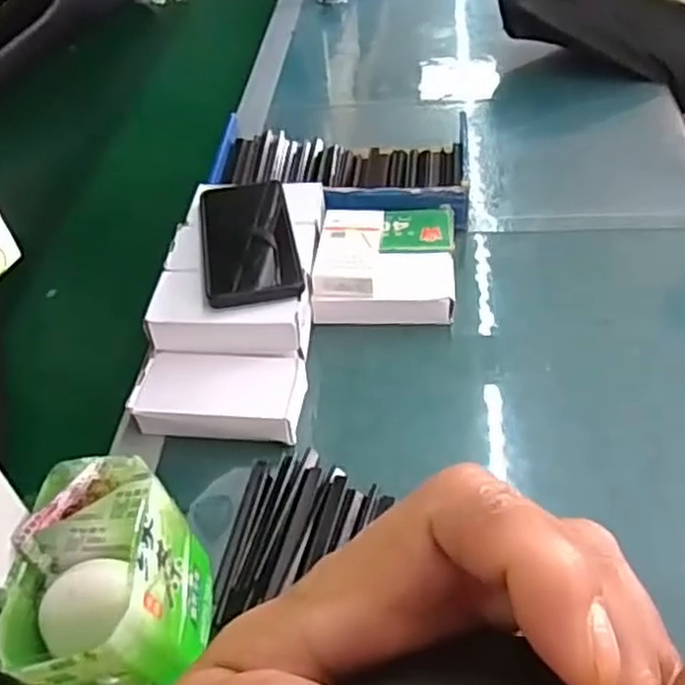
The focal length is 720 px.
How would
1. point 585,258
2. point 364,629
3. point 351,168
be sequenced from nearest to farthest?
point 364,629
point 585,258
point 351,168

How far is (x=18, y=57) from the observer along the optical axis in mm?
1038

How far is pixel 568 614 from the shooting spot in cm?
11.6

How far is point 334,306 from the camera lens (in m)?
0.634

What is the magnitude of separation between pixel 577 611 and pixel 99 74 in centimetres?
121.3

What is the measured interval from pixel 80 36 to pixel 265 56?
30.7cm

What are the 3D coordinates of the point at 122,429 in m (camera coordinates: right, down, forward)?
(-0.175, 0.069, 0.576)

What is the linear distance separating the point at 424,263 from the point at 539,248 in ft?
0.438

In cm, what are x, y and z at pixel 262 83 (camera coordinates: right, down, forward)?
(-11.3, -36.4, 101.7)

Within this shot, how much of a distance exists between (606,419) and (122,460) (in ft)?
1.218

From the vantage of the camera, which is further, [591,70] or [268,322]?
[591,70]

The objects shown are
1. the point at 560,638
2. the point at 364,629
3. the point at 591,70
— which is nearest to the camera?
the point at 560,638

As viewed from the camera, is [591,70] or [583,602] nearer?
[583,602]

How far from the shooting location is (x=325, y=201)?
712 millimetres

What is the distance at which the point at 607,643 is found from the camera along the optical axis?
0.386 feet

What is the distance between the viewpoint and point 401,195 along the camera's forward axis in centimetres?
70.8

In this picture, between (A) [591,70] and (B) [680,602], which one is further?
(A) [591,70]

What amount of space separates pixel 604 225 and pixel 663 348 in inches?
6.71

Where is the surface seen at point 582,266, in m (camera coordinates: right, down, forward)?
(0.224, -0.071, 0.675)

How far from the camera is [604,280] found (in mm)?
658

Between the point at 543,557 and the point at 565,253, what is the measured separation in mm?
611

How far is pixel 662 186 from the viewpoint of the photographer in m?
0.811

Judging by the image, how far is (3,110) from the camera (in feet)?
3.367
